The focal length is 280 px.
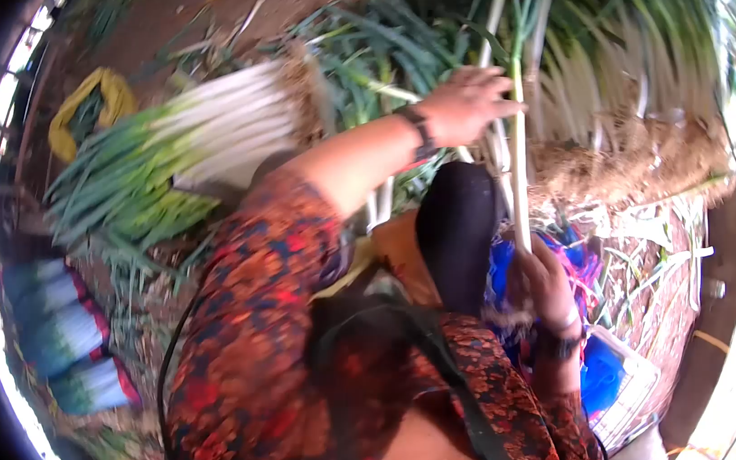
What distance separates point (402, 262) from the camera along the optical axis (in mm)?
433

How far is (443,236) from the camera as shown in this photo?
36.4cm

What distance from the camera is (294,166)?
0.250 meters

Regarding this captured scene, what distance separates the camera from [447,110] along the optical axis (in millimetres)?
294

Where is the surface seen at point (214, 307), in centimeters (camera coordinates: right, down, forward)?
(-10.6, 5.3, 16.5)

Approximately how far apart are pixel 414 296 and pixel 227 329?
0.939ft

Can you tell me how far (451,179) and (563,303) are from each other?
225mm

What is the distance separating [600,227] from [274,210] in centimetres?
94.4

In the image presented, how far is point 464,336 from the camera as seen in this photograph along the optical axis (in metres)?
0.287

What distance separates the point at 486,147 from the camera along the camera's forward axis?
74.2 centimetres

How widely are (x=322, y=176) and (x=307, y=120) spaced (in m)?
0.298

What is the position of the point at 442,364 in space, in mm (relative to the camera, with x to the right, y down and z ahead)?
(62, 116, 213)

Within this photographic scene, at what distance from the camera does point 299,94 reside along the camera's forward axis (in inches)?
18.94

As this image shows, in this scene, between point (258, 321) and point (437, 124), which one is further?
point (437, 124)

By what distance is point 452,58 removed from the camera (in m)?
0.671

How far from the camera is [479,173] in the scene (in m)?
0.343

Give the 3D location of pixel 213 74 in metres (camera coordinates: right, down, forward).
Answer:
(-0.643, -0.619, 0.869)

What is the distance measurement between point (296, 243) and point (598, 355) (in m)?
0.880

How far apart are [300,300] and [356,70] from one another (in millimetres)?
819
